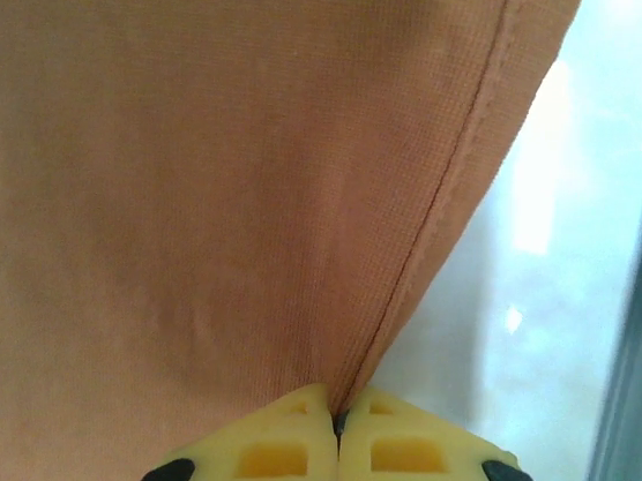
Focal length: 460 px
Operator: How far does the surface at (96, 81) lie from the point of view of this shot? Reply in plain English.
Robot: About 9.5 cm.
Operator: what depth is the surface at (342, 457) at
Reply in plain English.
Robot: 6.5 cm or so.
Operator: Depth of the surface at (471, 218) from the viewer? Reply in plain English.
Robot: Roughly 8.5 cm from the viewpoint.
